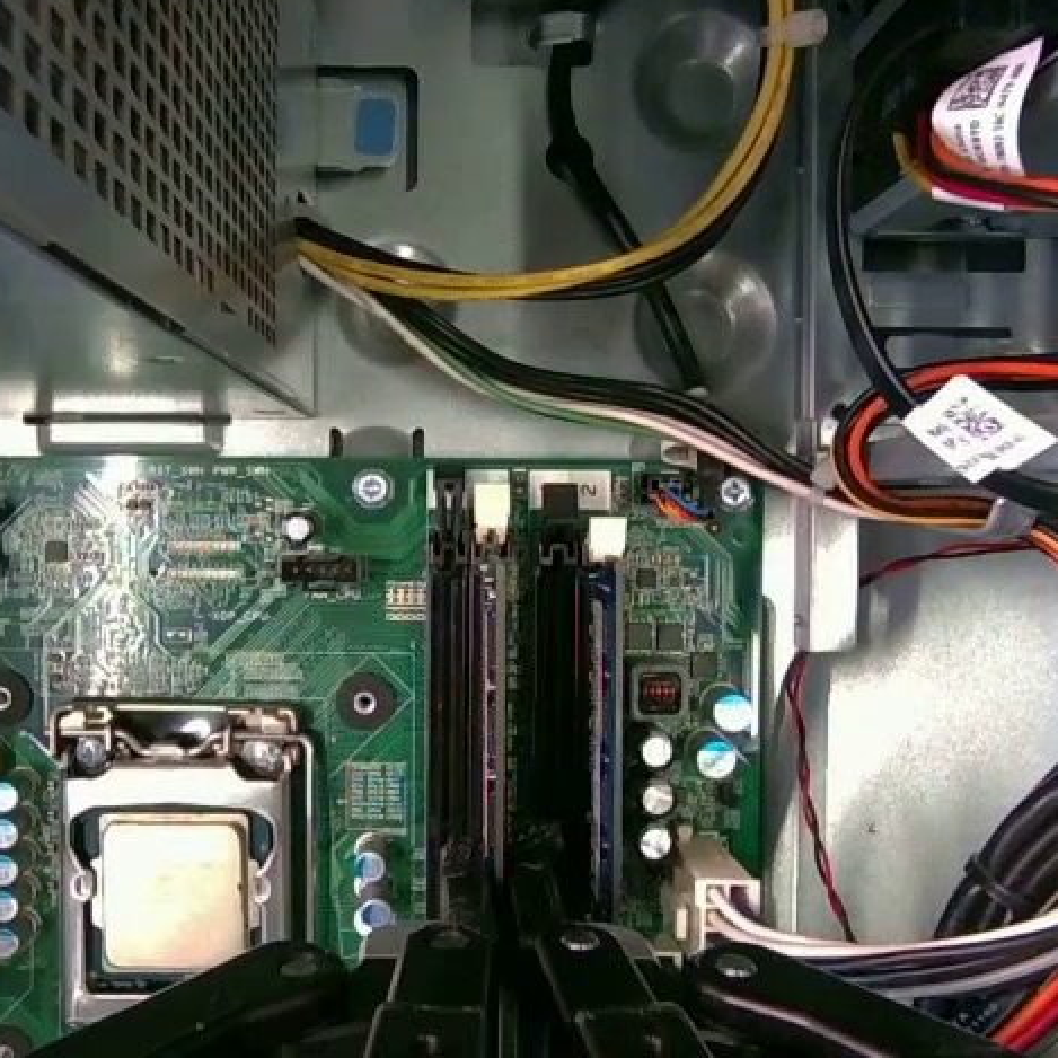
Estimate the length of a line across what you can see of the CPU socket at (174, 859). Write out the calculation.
Real size ≈ 4.9 cm
Edges: (64, 865), (311, 852)
Apparent size = √((311 − 64)² + (865 − 852)²) = 247 px
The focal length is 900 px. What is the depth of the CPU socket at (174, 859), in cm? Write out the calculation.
Depth = focal length × real size / apparent size = 900 × 4.9 / 247 = 17.9 cm
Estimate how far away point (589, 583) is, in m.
0.17
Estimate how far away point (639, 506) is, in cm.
17.8
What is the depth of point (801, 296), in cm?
18.6
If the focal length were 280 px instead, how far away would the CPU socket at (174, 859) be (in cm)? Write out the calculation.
Depth = focal length × real size / apparent size = 280 × 4.9 / 247 = 5.6 cm
